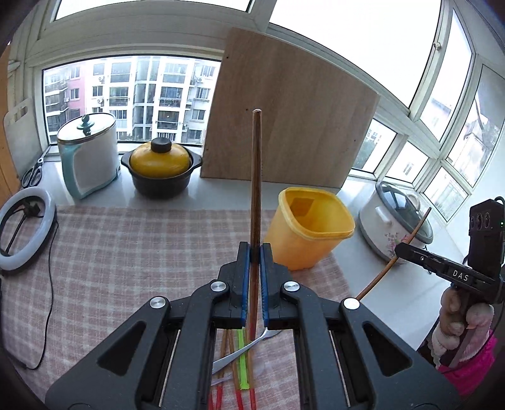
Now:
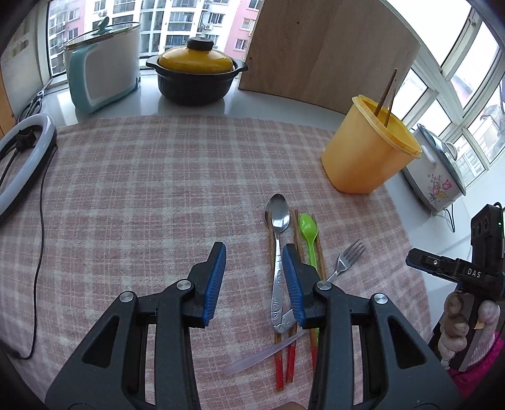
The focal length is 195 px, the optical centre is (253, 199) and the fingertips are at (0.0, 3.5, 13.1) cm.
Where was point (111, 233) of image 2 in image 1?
[100, 299]
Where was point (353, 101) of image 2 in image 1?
[279, 197]
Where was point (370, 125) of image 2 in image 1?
[287, 224]
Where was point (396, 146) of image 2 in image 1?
[313, 238]
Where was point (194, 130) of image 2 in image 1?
[158, 224]
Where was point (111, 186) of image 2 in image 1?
[100, 266]
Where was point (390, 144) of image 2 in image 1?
[305, 239]
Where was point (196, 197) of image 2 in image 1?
[156, 280]
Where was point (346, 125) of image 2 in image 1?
[276, 218]
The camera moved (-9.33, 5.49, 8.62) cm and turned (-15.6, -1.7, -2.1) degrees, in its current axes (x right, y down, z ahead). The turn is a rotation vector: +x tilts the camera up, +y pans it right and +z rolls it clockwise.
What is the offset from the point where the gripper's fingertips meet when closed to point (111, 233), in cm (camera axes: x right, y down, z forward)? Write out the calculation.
In image 1: (100, 299)
Lens distortion: too large to triangulate
Depth by eye ~ 17.3 cm
Right of the camera ~ -15.9 cm
Down from the camera ~ 3.8 cm
From the fingertips = (right, down, depth) - fingertips = (-15.9, 3.8, 17.3) - (0.0, 3.5, 13.1) = (-15.9, 0.3, 4.2) cm
Is that point where the fingertips would close? no
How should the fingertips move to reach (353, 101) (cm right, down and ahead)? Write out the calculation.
In image 1: (279, 197)
Lens distortion: too large to triangulate
Depth by eye ~ 23.6 cm
Right of the camera ~ 15.0 cm
Down from the camera ~ -14.6 cm
From the fingertips = (right, down, depth) - fingertips = (15.0, -14.6, 23.6) - (0.0, 3.5, 13.1) = (15.0, -18.1, 10.5) cm
Is that point where the fingertips would close? no
